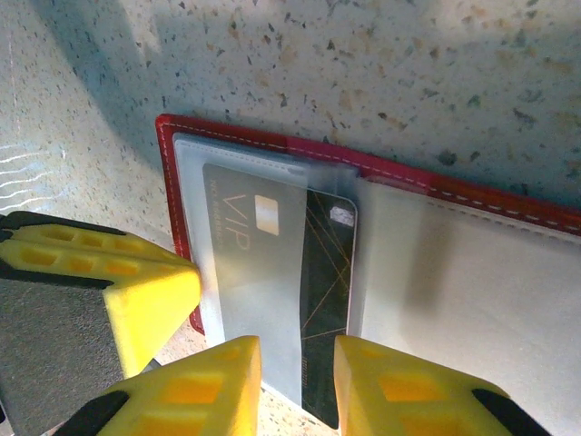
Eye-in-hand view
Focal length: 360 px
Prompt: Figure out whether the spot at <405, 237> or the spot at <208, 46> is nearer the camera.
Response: spot at <405, 237>

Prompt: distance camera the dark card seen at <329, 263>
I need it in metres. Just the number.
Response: 0.094

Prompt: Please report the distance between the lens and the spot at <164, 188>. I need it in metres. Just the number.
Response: 0.156

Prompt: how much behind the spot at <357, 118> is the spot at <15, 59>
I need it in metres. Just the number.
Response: 0.128

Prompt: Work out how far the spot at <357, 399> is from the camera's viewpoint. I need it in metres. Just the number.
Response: 0.063

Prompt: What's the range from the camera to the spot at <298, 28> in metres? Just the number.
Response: 0.086

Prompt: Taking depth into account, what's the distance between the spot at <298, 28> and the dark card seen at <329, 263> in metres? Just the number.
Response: 0.059

